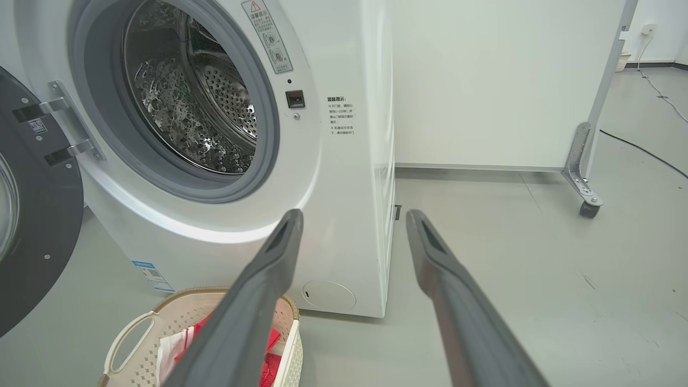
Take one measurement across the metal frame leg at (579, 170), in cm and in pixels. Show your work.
Real size ≈ 24.3 cm
Endpoints: (574, 136), (586, 216)
Apparent size = √((586 − 574)² + (216 − 136)²) = 81 px
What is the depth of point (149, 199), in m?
0.488
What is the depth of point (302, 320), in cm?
58.6
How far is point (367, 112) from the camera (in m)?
0.305
